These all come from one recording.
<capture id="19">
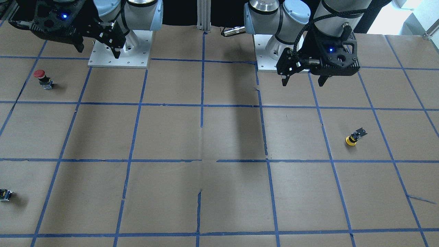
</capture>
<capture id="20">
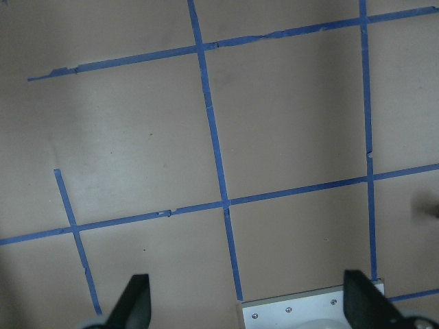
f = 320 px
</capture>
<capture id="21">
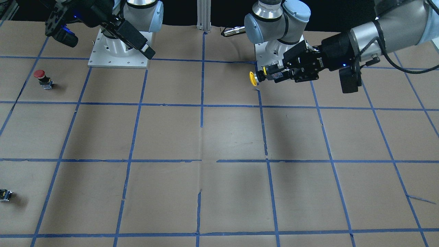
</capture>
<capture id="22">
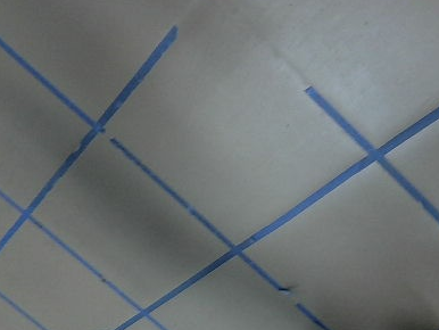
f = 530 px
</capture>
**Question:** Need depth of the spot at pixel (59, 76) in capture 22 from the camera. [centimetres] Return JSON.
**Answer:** {"answer_cm": 64.1}

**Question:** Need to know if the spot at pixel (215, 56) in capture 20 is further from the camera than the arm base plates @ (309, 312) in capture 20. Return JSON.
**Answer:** {"answer": false}

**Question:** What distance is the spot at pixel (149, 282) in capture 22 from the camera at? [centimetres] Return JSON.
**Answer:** {"answer_cm": 80.2}

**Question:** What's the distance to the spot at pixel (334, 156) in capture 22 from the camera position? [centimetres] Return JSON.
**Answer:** {"answer_cm": 56.8}

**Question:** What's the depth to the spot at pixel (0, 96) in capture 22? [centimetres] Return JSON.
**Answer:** {"answer_cm": 69.3}

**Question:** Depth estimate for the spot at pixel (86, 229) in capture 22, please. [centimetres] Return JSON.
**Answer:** {"answer_cm": 78.5}

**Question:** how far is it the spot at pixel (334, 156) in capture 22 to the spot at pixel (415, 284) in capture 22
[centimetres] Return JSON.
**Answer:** {"answer_cm": 19.5}

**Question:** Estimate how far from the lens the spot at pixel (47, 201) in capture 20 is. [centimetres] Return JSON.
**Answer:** {"answer_cm": 50.1}

